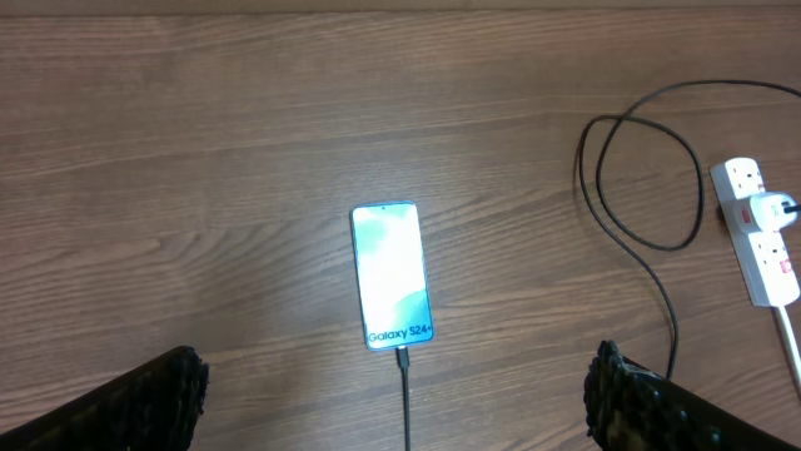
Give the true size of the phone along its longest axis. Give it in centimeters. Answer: 15.8
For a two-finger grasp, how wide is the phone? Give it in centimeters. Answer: 7.4
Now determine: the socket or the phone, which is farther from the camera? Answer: socket
